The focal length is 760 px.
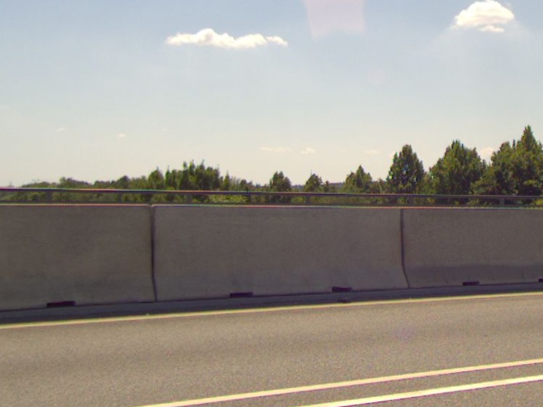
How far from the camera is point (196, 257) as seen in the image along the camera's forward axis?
9.77 metres

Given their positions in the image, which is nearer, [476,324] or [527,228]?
[476,324]

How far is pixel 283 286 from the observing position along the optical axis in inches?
393

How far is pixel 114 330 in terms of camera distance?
7738mm

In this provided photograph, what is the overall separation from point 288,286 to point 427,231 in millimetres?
2394

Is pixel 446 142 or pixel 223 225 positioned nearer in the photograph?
pixel 223 225

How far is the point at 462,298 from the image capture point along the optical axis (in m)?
9.76

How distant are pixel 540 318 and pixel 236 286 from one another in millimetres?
3786

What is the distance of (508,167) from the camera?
202 feet

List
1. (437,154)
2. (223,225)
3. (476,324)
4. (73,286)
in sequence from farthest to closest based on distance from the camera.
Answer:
1. (437,154)
2. (223,225)
3. (73,286)
4. (476,324)

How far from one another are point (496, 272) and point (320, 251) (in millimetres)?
2869

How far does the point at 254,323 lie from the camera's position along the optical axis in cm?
808

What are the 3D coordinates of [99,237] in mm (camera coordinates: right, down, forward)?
(-1979, 380, 9374)

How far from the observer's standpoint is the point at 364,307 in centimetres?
898

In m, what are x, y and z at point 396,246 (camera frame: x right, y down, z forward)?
(1.81, 0.60, 10.80)

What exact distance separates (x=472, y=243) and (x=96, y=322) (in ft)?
18.7

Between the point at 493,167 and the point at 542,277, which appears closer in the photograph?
the point at 542,277

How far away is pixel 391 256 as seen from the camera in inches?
423

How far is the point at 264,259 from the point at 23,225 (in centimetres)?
288

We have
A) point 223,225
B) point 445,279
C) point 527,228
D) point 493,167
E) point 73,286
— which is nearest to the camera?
point 73,286

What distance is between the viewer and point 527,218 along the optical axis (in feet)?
38.1

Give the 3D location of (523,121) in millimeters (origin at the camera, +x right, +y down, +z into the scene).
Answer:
(21991, -6863, 63963)

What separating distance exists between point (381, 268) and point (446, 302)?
141cm
